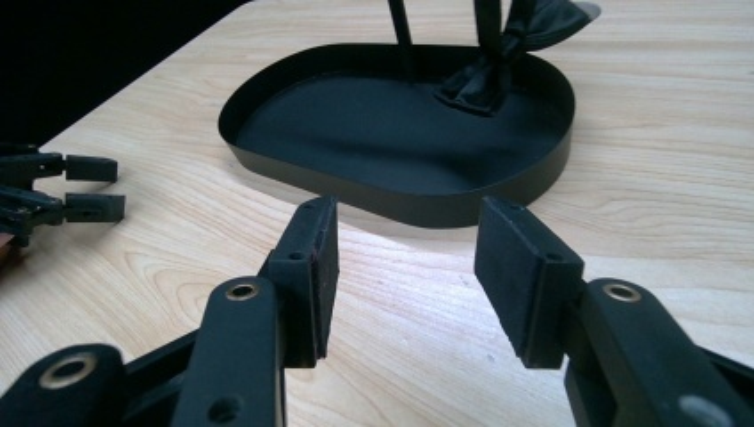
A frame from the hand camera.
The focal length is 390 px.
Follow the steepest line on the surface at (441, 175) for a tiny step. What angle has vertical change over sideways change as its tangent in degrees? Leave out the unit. 1
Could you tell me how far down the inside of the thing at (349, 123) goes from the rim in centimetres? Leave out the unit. 2.8
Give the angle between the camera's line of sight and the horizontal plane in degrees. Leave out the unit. 46
